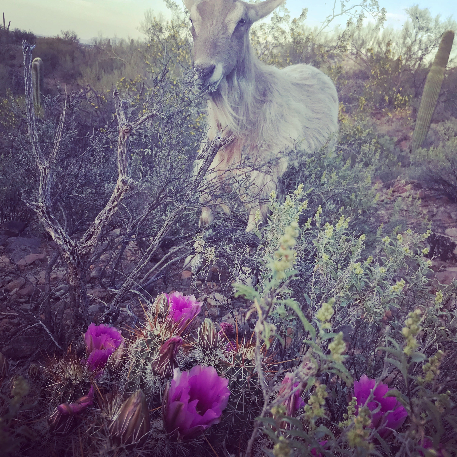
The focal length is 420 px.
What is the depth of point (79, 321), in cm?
70.4
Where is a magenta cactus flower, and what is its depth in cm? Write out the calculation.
Position in the image: (193, 401)
Endpoints: (171, 433), (215, 371)
Span in pixels = √((215 − 171)² + (433 − 371)²) = 76 px
Real span ≈ 8.4 cm
Depth = focal length × real span ÷ span in pixels = 420 × 8.4 ÷ 76 = 46.4 cm
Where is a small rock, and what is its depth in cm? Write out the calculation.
Position in the image: (31, 259)
Endpoints: (17, 263), (45, 255)
Span in pixels = √((45 − 17)² + (263 − 255)²) = 29 px
Real span ≈ 7.0 cm
Depth = focal length × real span ÷ span in pixels = 420 × 7.0 ÷ 29 = 101.4 cm
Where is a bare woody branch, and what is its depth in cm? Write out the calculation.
Position in the image: (45, 206)
Endpoints: (34, 46), (77, 337)
Span in pixels = √((77 − 34)² + (337 − 46)²) = 294 px
Real span ≈ 46.9 cm
Depth = focal length × real span ÷ span in pixels = 420 × 46.9 ÷ 294 = 67.0 cm
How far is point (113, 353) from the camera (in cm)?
52.2
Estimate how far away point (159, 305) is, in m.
0.557
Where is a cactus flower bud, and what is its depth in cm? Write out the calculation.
Position in the image: (131, 421)
Endpoints: (124, 445), (141, 390)
Span in pixels = √((141 − 124)² + (445 − 390)²) = 58 px
Real span ≈ 5.9 cm
Depth = focal length × real span ÷ span in pixels = 420 × 5.9 ÷ 58 = 42.7 cm
